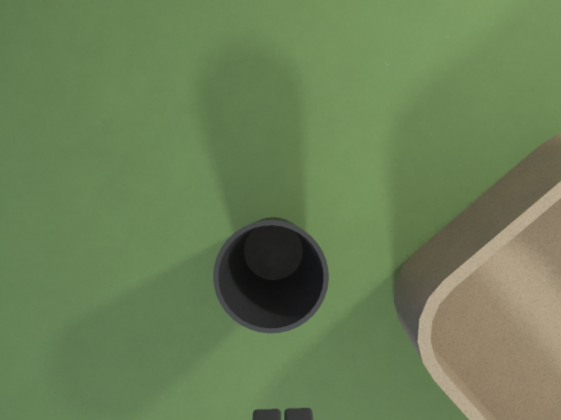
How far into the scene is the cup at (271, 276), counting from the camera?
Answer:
19.4 inches
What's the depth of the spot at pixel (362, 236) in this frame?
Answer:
19.4 inches
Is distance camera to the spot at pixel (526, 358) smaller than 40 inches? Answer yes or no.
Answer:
yes
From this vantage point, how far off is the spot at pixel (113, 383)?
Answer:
19.9 inches
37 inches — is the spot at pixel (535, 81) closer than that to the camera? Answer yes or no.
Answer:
yes
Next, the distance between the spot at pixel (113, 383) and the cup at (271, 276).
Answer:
5.5 inches
